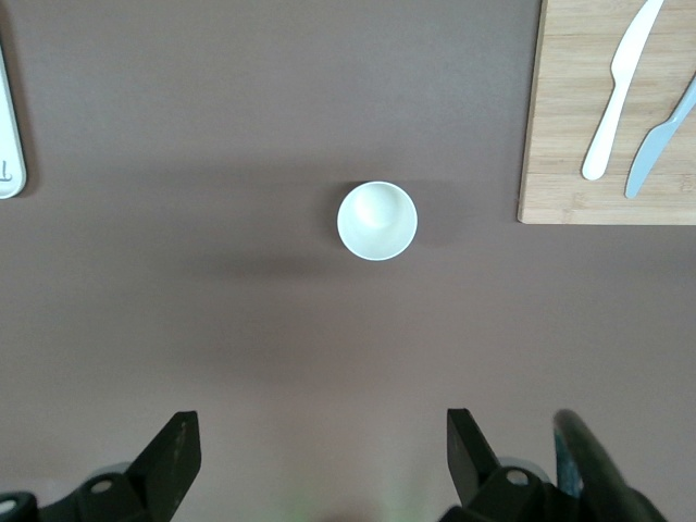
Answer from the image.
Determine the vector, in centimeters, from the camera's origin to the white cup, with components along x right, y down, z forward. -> (3.1, -5.1, 47.2)
